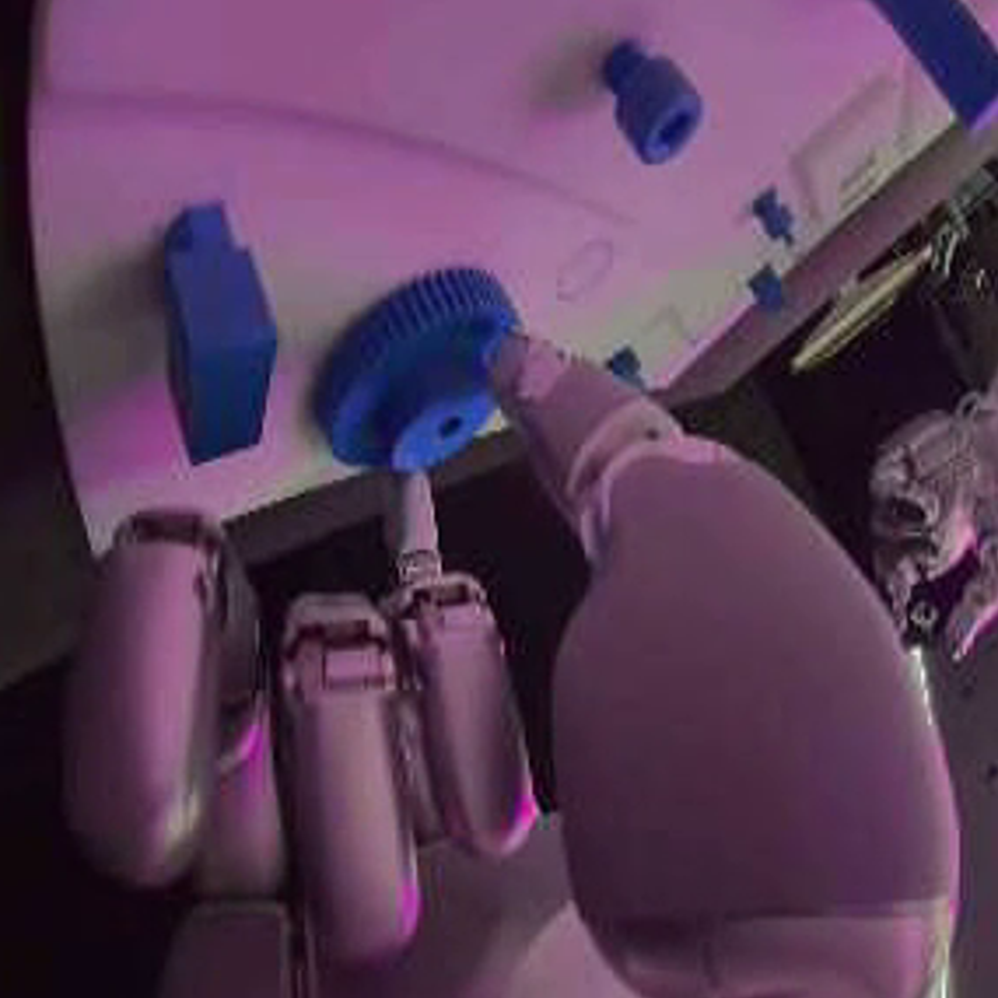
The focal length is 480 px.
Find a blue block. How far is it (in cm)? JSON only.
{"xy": [218, 330], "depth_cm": 5.1}
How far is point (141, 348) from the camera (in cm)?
6.9
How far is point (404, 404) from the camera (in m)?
0.113
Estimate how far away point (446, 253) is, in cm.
10.4
